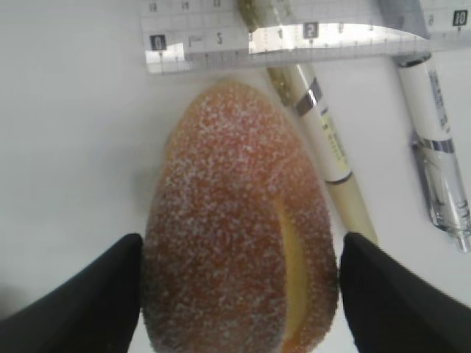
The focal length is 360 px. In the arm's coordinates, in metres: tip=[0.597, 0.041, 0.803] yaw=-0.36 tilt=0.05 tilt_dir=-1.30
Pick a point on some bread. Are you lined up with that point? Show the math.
Bread: pixel (239, 221)
Going straight down, the gripper lands at: (243, 260)
Error right in the picture ~ -0.002 m
Error up in the picture ~ 0.027 m
Picture right, in the arm's axes = (cos(yaw), sin(yaw)) = (cos(-0.36), sin(-0.36)) = (0.936, -0.352)
Picture up, in the arm's axes = (-sin(yaw), cos(yaw)) = (0.352, 0.936)
Move = error right * picture right + error up * picture up = -0.002 * (0.936, -0.352) + 0.027 * (0.352, 0.936) = (0.008, 0.026) m
Goal = tip + move = (0.597, 0.041) + (0.008, 0.026) = (0.605, 0.067) m
Distance to move = sqrt(0.008**2 + 0.026**2) = 0.027 m
Lined up (within 0.02 m)? 0.027 >= 0.02, so no
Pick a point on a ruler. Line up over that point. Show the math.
Ruler: pixel (294, 40)
Going straight down, the gripper lands at: (243, 260)
Error right in the picture ~ 0.017 m
Error up in the picture ~ 0.067 m
Picture right, in the arm's axes = (cos(yaw), sin(yaw)) = (cos(-0.36), sin(-0.36)) = (0.936, -0.352)
Picture up, in the arm's axes = (-sin(yaw), cos(yaw)) = (0.352, 0.936)
Move = error right * picture right + error up * picture up = 0.017 * (0.936, -0.352) + 0.067 * (0.352, 0.936) = (0.039, 0.057) m
Goal = tip + move = (0.597, 0.041) + (0.039, 0.057) = (0.636, 0.098) m
Distance to move = sqrt(0.039**2 + 0.057**2) = 0.069 m
Lined up before moving (within 0.02 m)? 0.069 >= 0.02, so no
